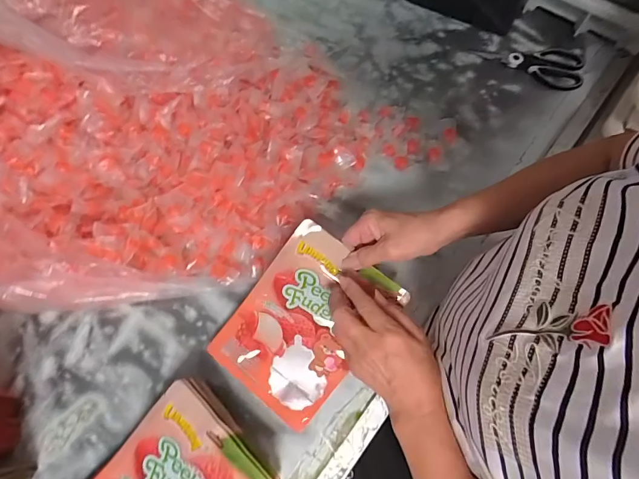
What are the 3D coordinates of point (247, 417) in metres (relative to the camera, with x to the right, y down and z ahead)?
(-0.090, 0.222, 0.446)

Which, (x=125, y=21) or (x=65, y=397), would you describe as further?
(x=125, y=21)

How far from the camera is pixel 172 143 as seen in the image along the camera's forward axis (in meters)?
0.56

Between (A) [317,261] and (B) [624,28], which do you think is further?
(B) [624,28]

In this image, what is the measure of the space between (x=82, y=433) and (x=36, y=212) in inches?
11.23

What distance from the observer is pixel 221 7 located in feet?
1.78

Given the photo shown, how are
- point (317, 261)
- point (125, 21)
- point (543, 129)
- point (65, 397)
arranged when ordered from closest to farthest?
point (317, 261)
point (65, 397)
point (125, 21)
point (543, 129)

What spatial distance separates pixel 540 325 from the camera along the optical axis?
25.0cm

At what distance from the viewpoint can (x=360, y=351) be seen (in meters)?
0.35

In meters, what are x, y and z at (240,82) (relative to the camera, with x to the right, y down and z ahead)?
(-0.129, -0.257, 0.583)

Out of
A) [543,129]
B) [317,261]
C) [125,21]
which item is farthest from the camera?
[543,129]

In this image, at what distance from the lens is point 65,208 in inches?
19.07

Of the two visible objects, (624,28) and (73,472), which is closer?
(73,472)

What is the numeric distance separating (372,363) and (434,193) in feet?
1.01

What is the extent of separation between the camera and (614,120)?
539 millimetres

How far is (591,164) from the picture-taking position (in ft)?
1.22

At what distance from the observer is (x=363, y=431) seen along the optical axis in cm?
42.7

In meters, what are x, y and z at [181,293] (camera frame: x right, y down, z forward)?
(-0.176, 0.069, 0.457)

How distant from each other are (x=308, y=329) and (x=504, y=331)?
0.24 meters

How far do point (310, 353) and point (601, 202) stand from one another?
33.3 cm

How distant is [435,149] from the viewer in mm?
563

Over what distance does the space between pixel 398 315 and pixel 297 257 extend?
130mm

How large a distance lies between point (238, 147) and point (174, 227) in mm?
148
